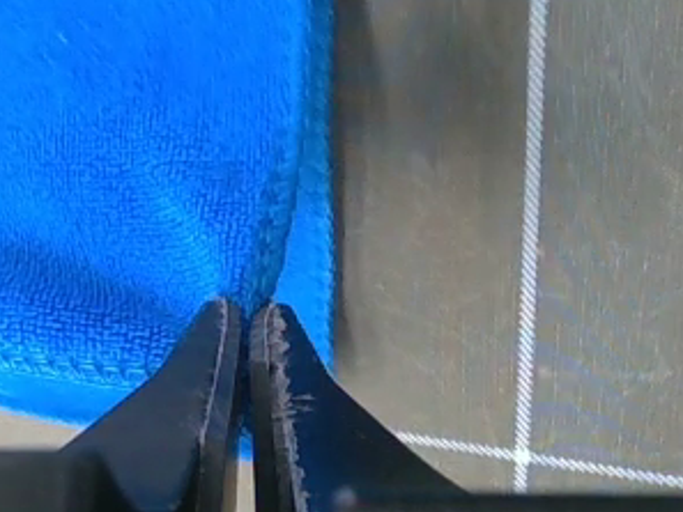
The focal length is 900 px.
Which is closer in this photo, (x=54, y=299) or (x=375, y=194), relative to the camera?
(x=54, y=299)

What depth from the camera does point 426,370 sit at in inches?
8.28

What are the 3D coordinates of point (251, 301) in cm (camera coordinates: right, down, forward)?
(-1.5, 0.8, 15.3)

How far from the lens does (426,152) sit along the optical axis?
0.187 meters

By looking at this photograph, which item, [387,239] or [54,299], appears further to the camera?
[387,239]

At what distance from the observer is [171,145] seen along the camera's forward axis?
6.75 inches

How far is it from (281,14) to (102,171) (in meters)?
0.047

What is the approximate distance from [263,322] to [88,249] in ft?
0.204

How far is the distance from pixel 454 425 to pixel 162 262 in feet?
0.277

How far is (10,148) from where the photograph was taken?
18.4 cm

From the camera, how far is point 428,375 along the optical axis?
211mm

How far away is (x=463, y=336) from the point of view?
0.667 feet

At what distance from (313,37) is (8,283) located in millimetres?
78

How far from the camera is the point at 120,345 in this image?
0.542 feet

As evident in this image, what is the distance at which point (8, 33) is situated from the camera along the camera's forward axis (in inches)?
7.21

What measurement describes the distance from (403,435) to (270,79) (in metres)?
0.097

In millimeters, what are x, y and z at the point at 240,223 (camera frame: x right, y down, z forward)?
(-19, -6, 164)

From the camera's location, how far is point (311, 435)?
8.8cm

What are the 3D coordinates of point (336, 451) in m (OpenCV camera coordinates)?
(-0.001, 0.018, 0.084)
